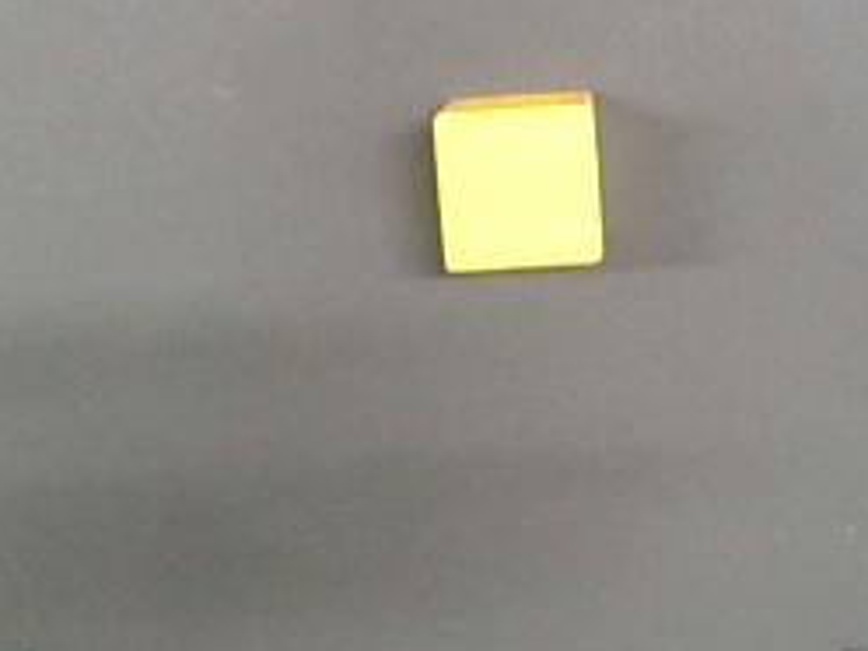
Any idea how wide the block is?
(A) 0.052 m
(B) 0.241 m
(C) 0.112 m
(A)
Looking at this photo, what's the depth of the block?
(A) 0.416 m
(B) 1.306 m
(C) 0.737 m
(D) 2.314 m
(A)
